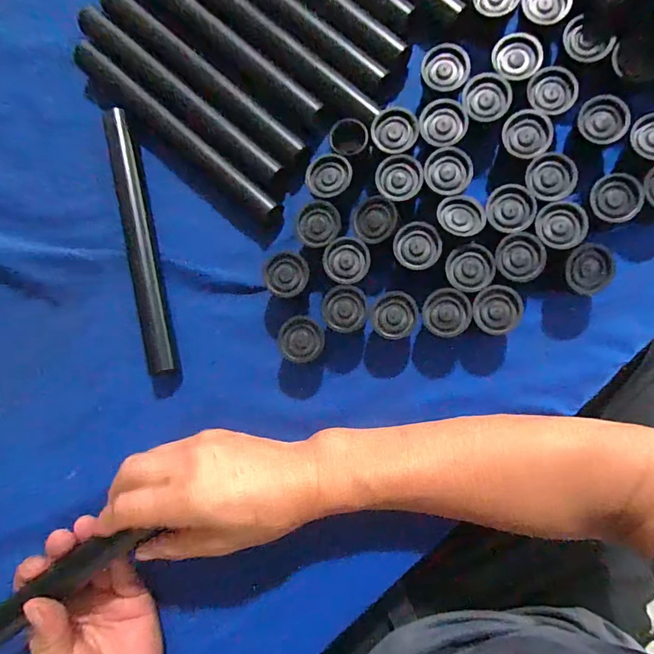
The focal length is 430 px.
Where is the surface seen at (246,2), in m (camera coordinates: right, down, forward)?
(-0.063, -0.260, 0.374)

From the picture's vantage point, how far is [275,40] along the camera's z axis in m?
0.368

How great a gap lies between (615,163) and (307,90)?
9.72 inches

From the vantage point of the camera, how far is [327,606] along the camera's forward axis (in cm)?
33.6

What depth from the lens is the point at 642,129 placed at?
1.007 ft

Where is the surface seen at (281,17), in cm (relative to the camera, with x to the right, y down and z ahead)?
(-3.5, -24.6, 36.9)

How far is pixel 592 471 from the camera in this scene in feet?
0.815

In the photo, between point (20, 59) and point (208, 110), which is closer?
point (208, 110)

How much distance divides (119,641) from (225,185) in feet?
1.176

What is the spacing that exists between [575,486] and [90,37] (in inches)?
20.09

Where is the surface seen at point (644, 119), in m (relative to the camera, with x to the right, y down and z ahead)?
(0.226, -0.147, 0.306)

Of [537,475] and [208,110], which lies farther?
[208,110]

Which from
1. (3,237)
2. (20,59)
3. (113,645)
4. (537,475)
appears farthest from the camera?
(20,59)

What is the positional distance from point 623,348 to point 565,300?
0.057 meters

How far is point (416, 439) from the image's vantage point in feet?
0.955

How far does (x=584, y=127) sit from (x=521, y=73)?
6.1 centimetres

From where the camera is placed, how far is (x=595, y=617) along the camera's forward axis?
1.161ft

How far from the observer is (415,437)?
29.2 cm

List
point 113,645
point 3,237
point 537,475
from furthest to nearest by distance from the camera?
1. point 3,237
2. point 113,645
3. point 537,475

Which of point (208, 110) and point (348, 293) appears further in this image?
point (208, 110)

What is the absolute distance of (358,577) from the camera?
13.23 inches

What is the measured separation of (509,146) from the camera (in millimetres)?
322

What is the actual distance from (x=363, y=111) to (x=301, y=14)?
0.096m
